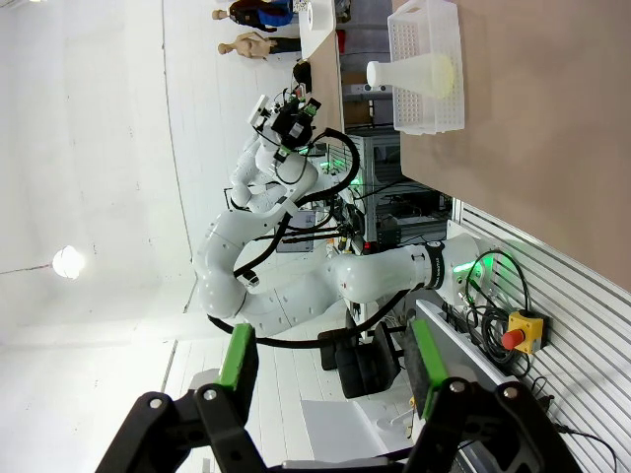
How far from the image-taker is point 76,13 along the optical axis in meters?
3.478

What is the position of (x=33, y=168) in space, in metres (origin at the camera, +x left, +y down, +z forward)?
(4.151, -1.061, 3.970)

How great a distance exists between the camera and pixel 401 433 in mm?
1114

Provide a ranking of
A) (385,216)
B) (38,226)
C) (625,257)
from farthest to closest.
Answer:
1. (38,226)
2. (385,216)
3. (625,257)

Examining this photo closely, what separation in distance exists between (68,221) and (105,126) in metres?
1.493

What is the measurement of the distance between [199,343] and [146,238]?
1977 mm

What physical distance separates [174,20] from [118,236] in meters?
3.155

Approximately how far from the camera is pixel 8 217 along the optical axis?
389.4cm

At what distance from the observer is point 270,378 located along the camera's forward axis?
3.101m

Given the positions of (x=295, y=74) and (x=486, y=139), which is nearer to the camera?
(x=486, y=139)

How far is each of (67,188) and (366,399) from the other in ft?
15.543

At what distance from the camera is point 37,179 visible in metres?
4.042

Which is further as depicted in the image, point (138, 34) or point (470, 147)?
point (138, 34)

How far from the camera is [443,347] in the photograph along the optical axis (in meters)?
0.998

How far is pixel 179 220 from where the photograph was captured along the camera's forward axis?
4.778 metres

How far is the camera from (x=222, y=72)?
4311mm

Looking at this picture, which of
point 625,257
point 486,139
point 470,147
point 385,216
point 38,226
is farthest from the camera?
point 38,226

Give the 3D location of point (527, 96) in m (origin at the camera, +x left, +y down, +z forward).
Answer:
(-0.326, -0.223, 0.453)

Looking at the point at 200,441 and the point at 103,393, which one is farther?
the point at 103,393

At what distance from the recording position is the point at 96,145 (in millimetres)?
4175

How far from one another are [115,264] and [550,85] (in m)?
5.466

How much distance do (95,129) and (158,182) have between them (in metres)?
1.229

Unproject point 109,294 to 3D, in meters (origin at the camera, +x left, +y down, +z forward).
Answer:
(3.047, 0.790, 4.619)
